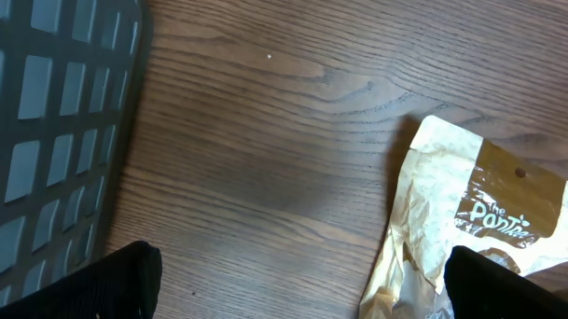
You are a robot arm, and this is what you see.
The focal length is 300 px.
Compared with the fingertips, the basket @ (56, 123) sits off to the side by 12.2 centimetres to the left.
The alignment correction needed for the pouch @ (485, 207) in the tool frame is 12.4 centimetres to the right and 4.8 centimetres down.
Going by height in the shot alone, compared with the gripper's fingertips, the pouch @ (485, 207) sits higher.
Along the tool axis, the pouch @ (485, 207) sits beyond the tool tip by 9.2 centimetres.
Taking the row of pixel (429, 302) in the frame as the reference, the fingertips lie above it.
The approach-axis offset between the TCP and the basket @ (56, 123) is 7.1 centimetres.
